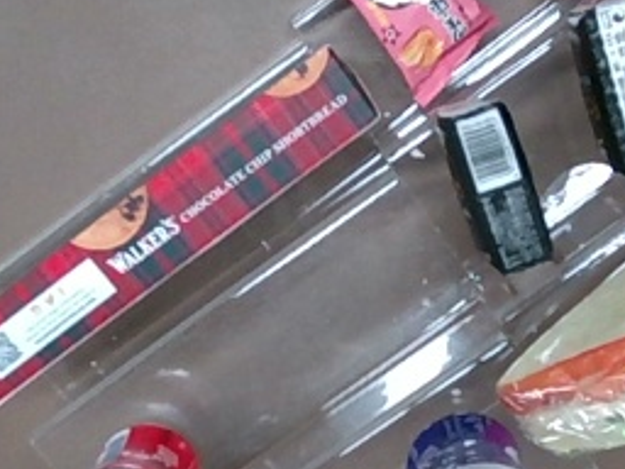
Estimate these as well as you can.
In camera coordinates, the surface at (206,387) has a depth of 56 centimetres.
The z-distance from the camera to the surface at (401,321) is 55 centimetres.
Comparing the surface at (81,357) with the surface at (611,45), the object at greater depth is the surface at (81,357).
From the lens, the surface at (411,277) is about 54 centimetres away.
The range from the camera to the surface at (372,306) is 55 centimetres.
